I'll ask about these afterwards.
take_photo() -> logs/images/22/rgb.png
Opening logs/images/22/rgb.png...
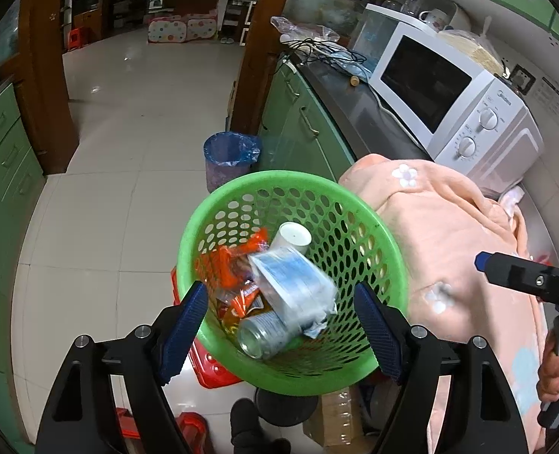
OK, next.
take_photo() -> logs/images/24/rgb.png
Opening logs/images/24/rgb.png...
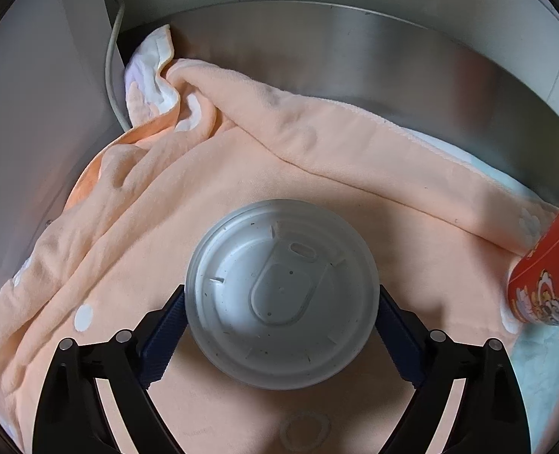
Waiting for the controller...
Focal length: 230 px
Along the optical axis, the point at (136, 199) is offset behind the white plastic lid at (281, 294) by 2.5 cm.
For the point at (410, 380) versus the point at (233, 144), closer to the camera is the point at (410, 380).
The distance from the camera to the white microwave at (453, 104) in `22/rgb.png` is 29.5 cm.
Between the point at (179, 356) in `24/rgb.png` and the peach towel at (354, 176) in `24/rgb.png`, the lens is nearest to the point at (179, 356) in `24/rgb.png`.
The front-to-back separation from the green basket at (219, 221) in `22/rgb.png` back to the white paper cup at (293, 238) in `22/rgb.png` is 7.0 cm.
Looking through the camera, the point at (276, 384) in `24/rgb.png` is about 8.4 cm away.
